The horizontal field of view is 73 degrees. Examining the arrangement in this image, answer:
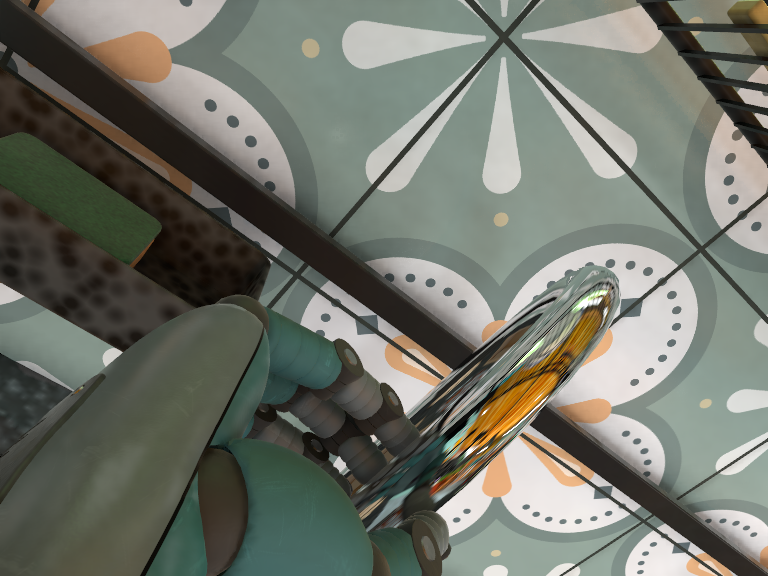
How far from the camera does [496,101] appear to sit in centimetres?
38.0

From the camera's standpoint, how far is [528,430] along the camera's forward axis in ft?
1.740

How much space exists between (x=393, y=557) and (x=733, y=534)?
2.250 feet

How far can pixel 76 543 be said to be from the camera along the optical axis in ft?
0.223

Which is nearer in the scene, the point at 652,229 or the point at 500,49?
the point at 500,49

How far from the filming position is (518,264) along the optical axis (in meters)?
0.442

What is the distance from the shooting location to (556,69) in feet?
1.219

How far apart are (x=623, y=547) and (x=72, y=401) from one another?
0.696m

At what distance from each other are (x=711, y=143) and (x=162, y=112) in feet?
1.330

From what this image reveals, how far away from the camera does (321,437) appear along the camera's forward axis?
19.5cm

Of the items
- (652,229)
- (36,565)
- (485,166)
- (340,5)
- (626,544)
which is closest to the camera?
(36,565)

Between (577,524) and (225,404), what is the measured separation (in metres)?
0.614

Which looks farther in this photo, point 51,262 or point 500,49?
point 500,49

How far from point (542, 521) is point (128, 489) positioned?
61.3 cm

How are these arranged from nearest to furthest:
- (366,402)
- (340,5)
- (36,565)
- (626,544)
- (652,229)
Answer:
(36,565), (366,402), (340,5), (652,229), (626,544)

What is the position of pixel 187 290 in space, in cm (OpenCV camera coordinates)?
(-13.8, 0.2, 36.2)

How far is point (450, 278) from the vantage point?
445 millimetres

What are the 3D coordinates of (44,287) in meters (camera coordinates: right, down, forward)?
(-0.173, 0.000, 0.263)

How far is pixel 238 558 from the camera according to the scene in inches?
3.49

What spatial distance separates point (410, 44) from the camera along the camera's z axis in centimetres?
36.0

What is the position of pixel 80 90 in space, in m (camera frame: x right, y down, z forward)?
(-0.192, -0.125, 0.327)

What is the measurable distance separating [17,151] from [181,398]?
27.4 centimetres
